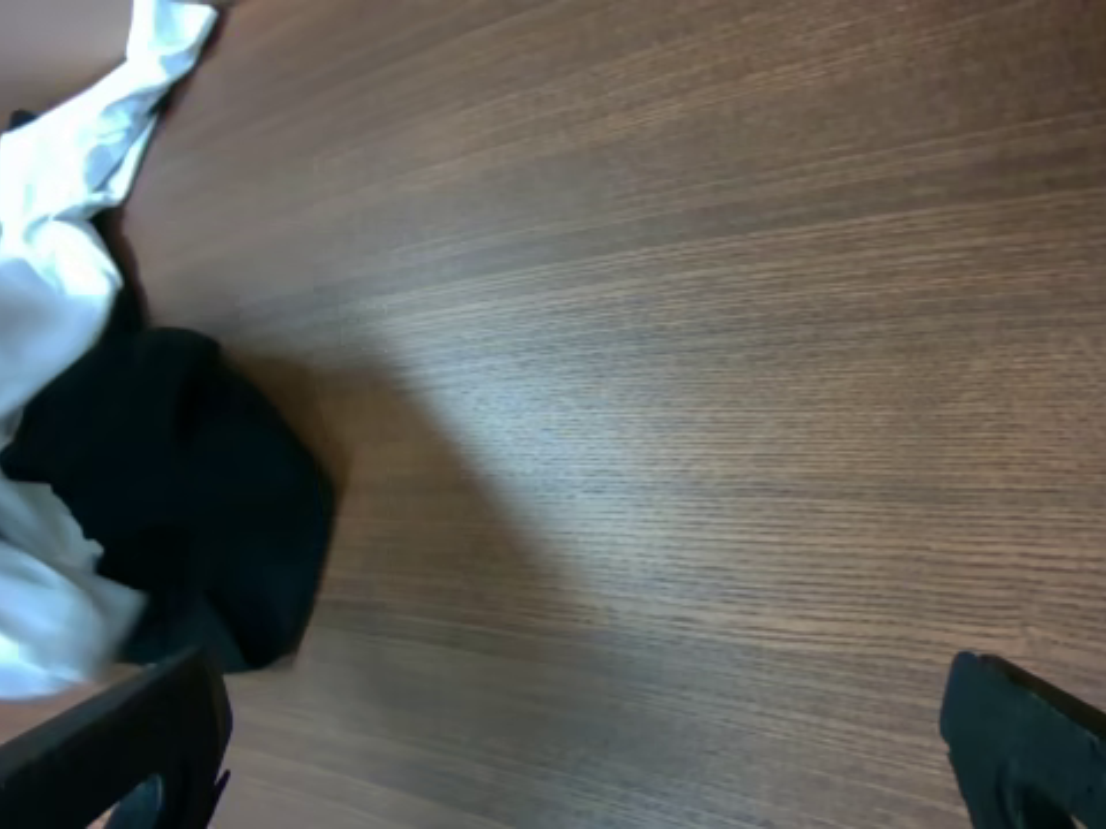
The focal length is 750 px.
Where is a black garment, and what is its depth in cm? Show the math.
Position in the image: (180, 470)
Edge pixels: (107, 550), (291, 431)
Apparent size = √((291 − 107)² + (550 − 431)²) = 219 px
Actual size ≈ 11.6 cm
Depth = focal length × actual size ÷ apparent size = 750 × 11.6 ÷ 219 = 39.7 cm
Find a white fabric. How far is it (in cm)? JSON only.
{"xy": [1, 622], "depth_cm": 33.8}
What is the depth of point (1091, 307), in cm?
22.4
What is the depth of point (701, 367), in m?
0.28
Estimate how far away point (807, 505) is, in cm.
25.6
